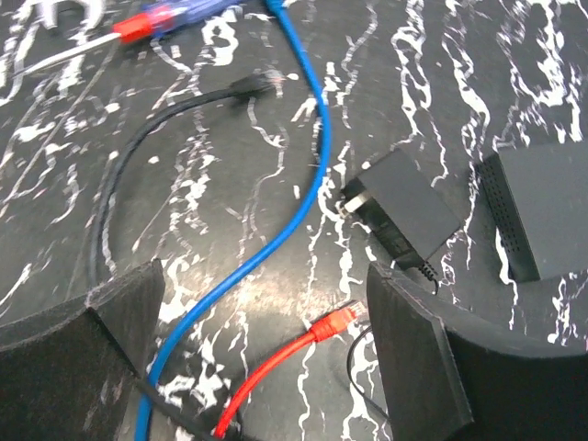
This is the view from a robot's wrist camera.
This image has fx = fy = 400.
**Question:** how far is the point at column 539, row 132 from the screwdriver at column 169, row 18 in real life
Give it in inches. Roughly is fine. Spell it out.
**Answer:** thirteen inches

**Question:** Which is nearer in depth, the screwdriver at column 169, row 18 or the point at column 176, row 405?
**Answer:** the point at column 176, row 405

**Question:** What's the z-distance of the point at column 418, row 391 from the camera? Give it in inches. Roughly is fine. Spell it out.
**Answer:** four inches

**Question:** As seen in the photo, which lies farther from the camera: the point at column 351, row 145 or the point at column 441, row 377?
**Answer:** the point at column 351, row 145

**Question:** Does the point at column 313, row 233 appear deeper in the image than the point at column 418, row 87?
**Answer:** no

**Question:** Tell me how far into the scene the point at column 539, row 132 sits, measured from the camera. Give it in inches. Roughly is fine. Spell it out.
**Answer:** fourteen inches

